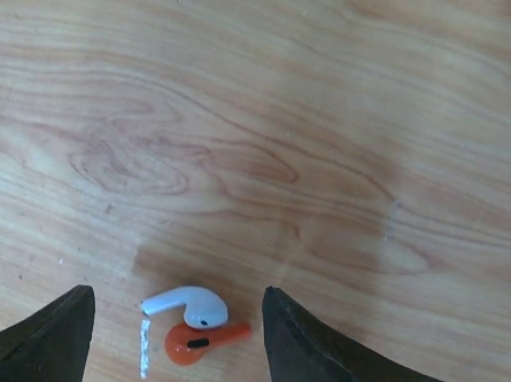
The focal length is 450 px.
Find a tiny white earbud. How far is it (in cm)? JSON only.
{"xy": [206, 311], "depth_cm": 16.3}
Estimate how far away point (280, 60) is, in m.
0.142
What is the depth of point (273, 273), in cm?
15.9
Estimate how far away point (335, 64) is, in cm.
13.8
